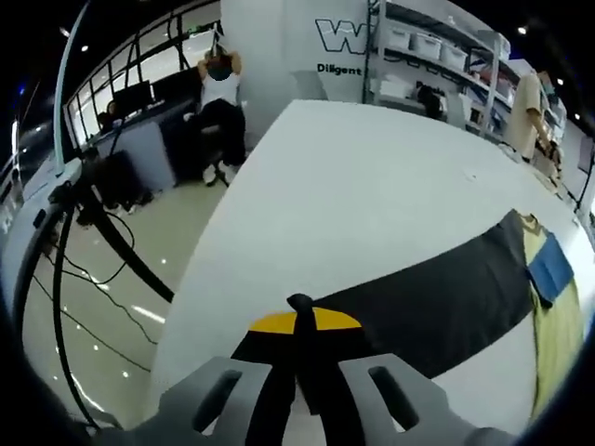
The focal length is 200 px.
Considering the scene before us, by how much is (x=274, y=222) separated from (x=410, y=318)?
0.539ft

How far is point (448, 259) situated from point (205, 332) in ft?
0.792

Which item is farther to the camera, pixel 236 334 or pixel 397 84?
pixel 397 84

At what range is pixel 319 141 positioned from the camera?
1.236ft

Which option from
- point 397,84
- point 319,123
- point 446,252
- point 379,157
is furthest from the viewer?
point 397,84

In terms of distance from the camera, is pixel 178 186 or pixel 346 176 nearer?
pixel 346 176

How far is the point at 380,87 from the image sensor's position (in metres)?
1.434

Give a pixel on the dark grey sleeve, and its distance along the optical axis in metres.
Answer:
[447, 292], 0.140 metres

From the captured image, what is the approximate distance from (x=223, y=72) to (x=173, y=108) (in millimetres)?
580

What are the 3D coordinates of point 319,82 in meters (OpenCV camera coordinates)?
(0.163, -1.365, 1.561)

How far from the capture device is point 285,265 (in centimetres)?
17.5

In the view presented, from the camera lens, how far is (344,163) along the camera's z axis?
1.019 feet

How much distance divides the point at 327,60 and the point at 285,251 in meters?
2.492

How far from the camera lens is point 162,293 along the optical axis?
0.387 m

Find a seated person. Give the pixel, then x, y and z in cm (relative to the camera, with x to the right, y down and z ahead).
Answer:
(221, 98), at (-71.8, -111.1, 139.5)

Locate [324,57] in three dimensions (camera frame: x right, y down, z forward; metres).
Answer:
(0.262, -1.941, 1.697)

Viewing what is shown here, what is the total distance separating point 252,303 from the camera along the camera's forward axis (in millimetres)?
148

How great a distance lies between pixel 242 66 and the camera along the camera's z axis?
1543mm

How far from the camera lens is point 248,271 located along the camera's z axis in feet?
0.558
